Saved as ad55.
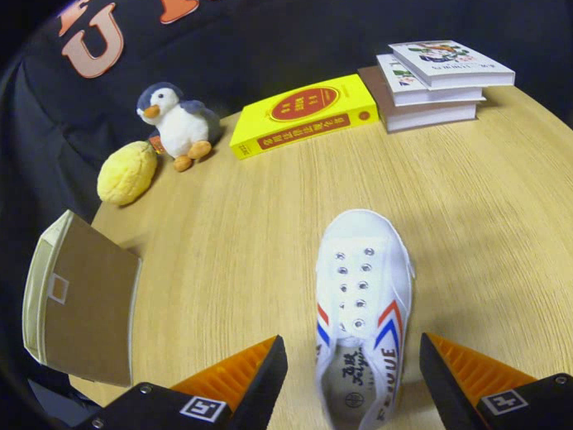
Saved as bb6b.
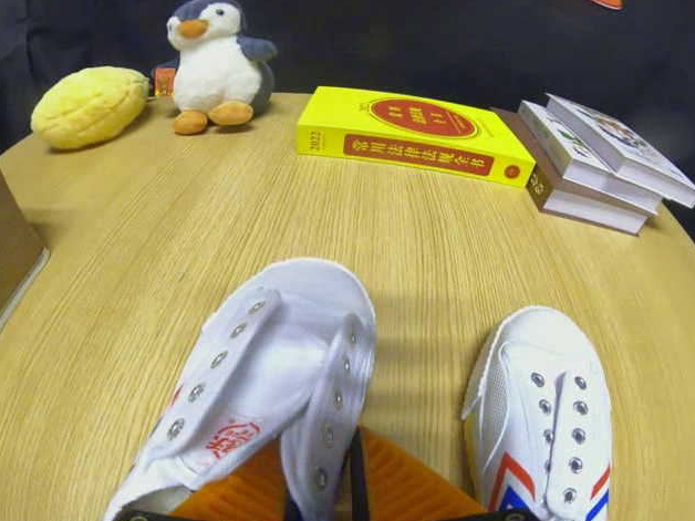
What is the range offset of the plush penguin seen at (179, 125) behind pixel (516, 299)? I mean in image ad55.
13.6 inches

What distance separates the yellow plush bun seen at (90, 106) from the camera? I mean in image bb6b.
13.1 inches

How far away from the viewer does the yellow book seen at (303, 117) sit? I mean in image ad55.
17.3 inches

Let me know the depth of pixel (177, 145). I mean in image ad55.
21.0 inches

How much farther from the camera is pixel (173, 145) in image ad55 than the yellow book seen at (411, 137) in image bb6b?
7.2 inches

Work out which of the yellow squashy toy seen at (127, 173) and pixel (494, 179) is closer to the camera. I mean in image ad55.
Pixel (494, 179)

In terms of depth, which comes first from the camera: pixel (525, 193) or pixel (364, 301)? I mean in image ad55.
Pixel (364, 301)

